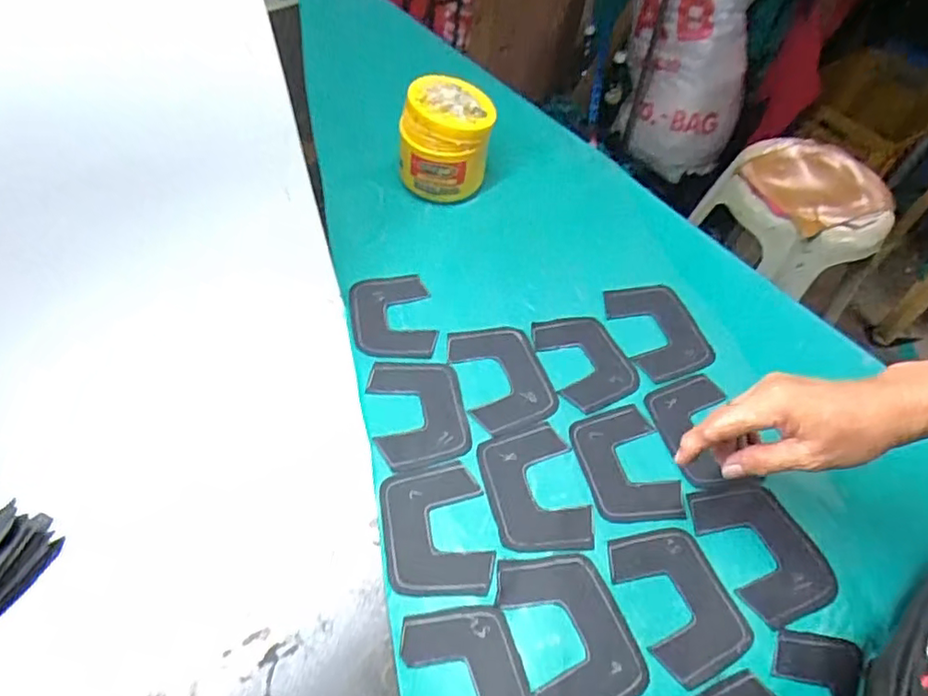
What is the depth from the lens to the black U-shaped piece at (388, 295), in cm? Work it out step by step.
Edge pixels: (352, 332), (437, 332)
Real size parallel to the image plane ≈ 8.0 cm
Size in the image = 437 - 352 = 85 px
Focal length ≈ 620 px
Depth = focal length · real size / size in the image = 620 · 8.0 / 85 = 58.4 cm
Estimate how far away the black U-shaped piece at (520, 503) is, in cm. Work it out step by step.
Edge pixels: (518, 434), (553, 550)
Real size parallel to the image plane ≈ 9.6 cm
Size in the image = √((553 - 518)² + (550 - 434)²) = 121 px
Depth = focal length · real size / size in the image = 620 · 9.6 / 121 = 49.2 cm
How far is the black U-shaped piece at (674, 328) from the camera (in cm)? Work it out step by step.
Edge pixels: (632, 288), (684, 375)
Real size parallel to the image plane ≈ 9.9 cm
Size in the image = √((684 - 632)² + (375 - 288)²) = 101 px
Depth = focal length · real size / size in the image = 620 · 9.9 / 101 = 60.8 cm
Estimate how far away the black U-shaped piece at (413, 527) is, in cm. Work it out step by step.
Edge pixels: (436, 469), (436, 595)
Real size parallel to the image plane ≈ 9.5 cm
Size in the image = 595 - 469 = 126 px
Depth = focal length · real size / size in the image = 620 · 9.5 / 126 = 46.7 cm
